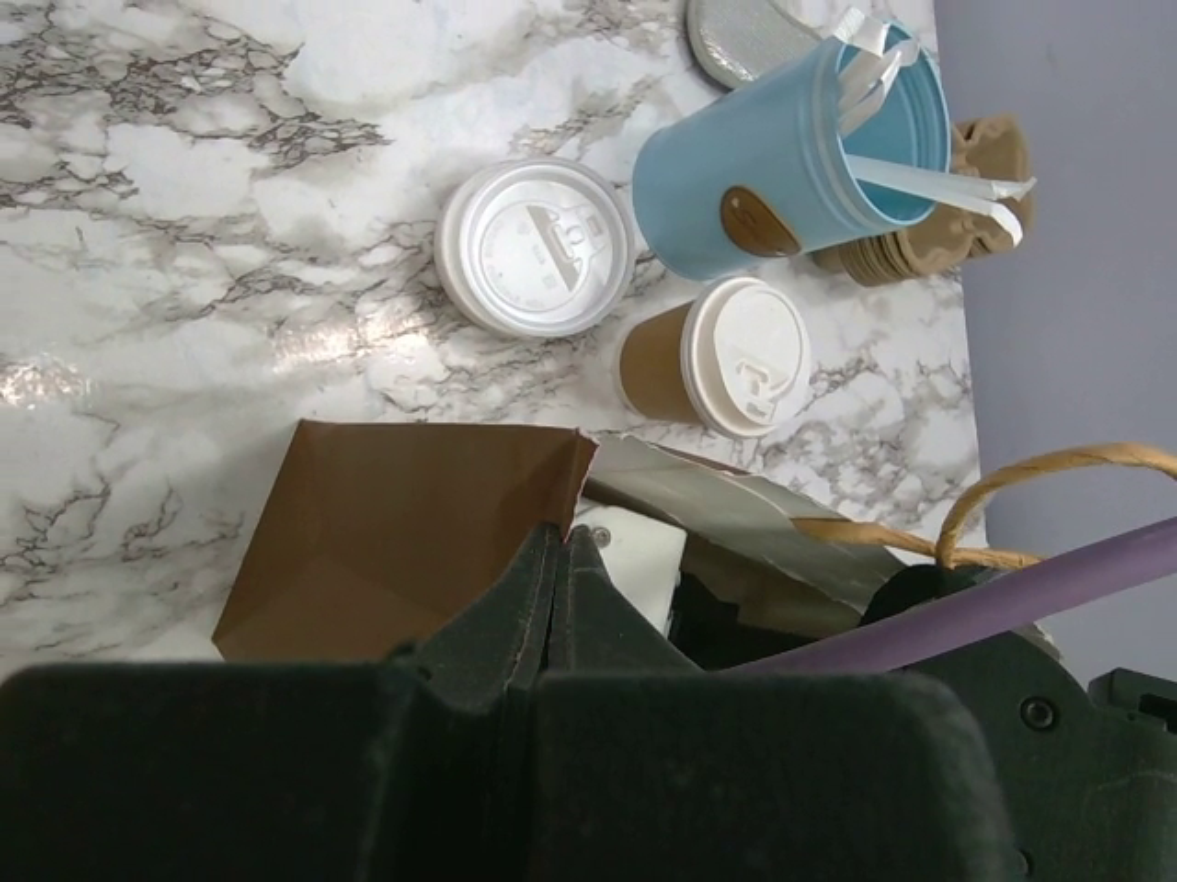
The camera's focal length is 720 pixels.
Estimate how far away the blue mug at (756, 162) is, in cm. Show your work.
Real size ≈ 18.5 cm
Edges: (634, 196), (946, 111)
Size in pixels = √((946 − 634)² + (196 − 111)²) = 323 px
Depth = focal length × real size / size in pixels = 720 × 18.5 / 323 = 41.2 cm
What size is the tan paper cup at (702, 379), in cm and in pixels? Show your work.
Real size ≈ 10.9 cm
Edges: (639, 412), (804, 327)
Size in pixels = √((804 − 639)² + (412 − 327)²) = 186 px
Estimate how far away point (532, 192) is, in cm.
38.2
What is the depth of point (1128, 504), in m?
0.663
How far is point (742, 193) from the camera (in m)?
0.399
